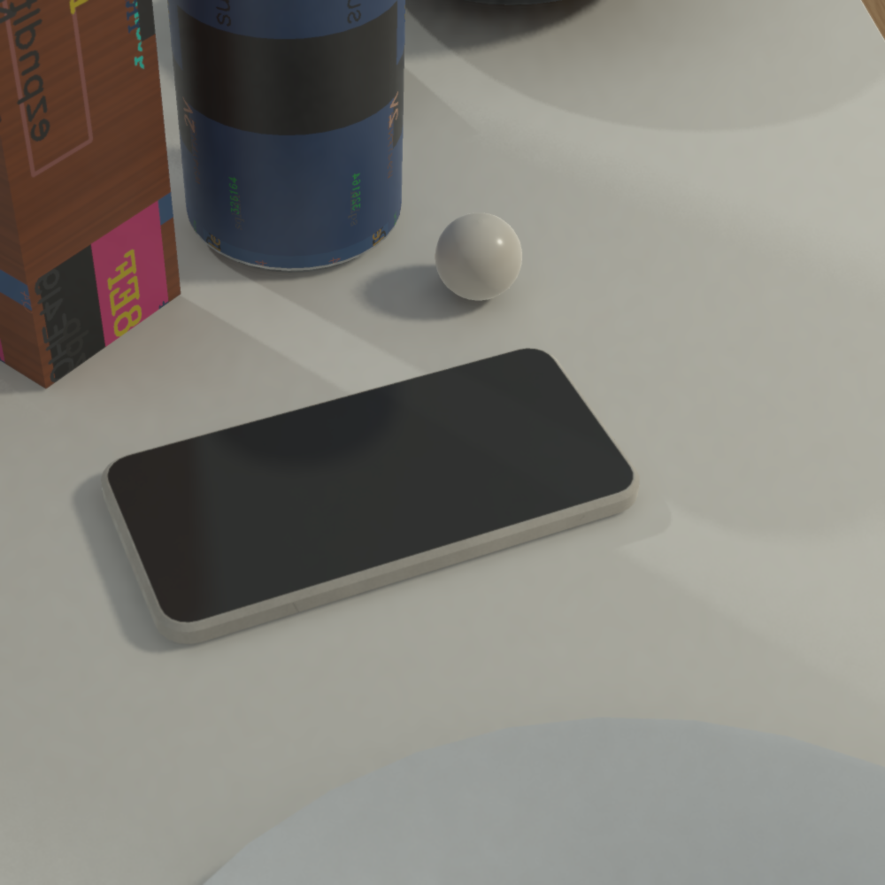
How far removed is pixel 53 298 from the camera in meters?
0.505

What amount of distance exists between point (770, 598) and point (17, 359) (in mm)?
238

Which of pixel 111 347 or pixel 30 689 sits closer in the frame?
pixel 30 689

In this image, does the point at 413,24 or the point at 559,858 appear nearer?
the point at 559,858

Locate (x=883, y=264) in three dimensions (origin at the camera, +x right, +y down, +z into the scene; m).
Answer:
(0.151, -0.061, 0.581)

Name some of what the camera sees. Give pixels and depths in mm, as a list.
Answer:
- ball (478, 256): 540 mm

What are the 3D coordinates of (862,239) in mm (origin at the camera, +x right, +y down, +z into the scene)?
(146, -71, 590)

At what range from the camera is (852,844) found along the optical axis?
40.0 centimetres

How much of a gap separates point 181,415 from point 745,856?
218 millimetres

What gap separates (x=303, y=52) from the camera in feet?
1.655

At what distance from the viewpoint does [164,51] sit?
66.1 centimetres

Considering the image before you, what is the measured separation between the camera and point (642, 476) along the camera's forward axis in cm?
50.5

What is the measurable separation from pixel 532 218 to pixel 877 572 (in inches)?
7.29

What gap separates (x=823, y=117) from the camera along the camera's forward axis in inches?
25.35

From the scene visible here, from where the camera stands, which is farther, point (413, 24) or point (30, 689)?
point (413, 24)

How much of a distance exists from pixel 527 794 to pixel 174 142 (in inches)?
12.22

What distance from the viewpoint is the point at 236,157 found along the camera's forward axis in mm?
534

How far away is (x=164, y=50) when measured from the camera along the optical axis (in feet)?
2.173
